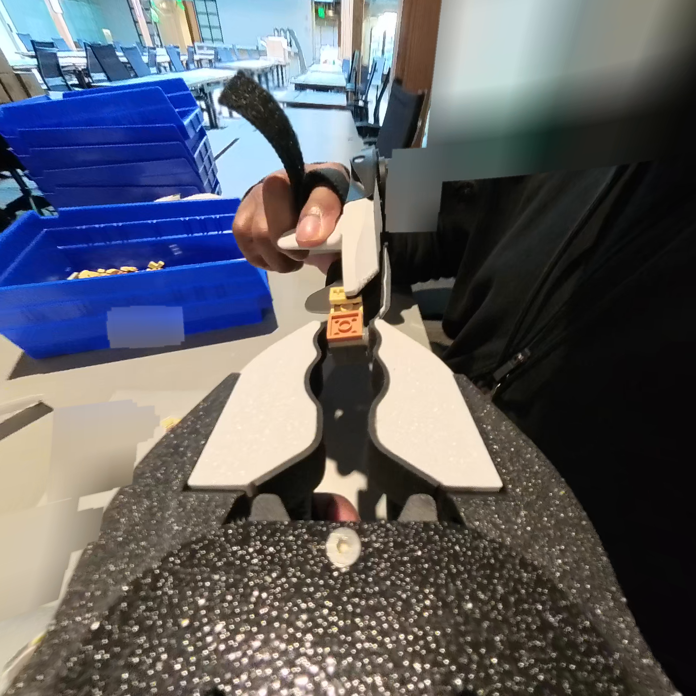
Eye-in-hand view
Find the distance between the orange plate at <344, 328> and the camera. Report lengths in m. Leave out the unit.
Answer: 0.132
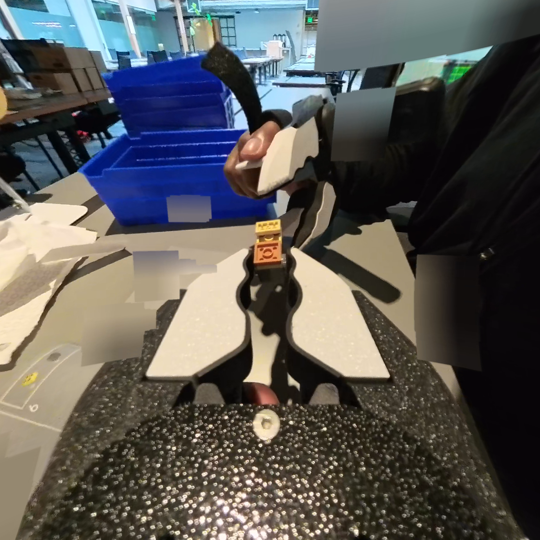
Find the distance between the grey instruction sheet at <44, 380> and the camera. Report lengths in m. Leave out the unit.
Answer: 0.175
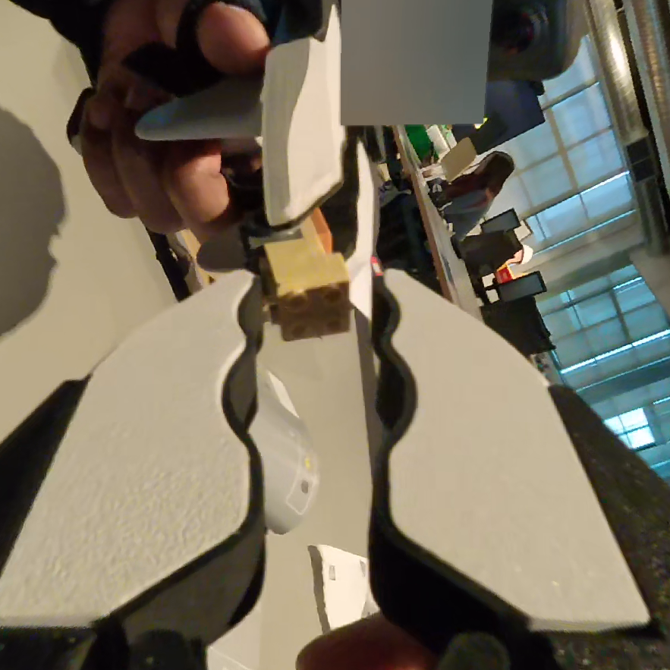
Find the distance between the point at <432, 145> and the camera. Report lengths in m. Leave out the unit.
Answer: 4.366
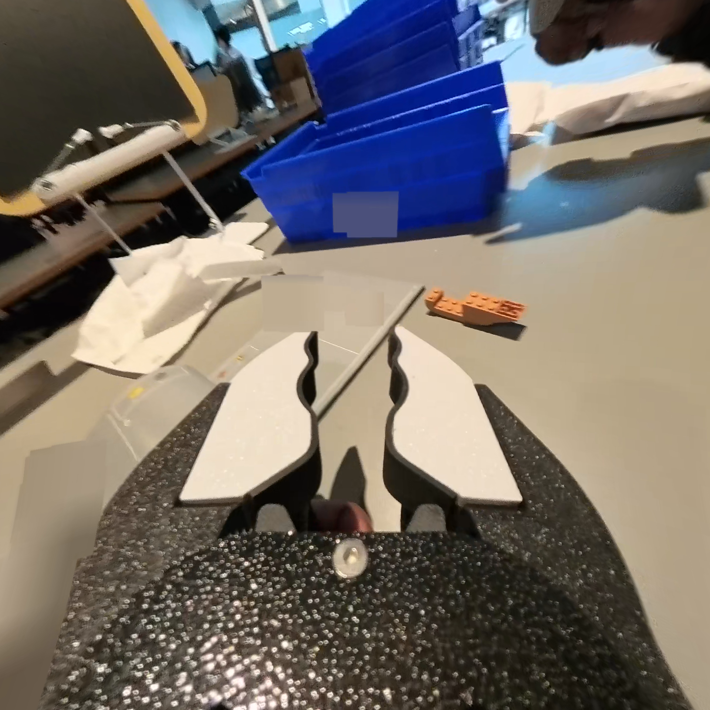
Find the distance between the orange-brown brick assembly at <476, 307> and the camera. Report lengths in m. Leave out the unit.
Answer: 0.215
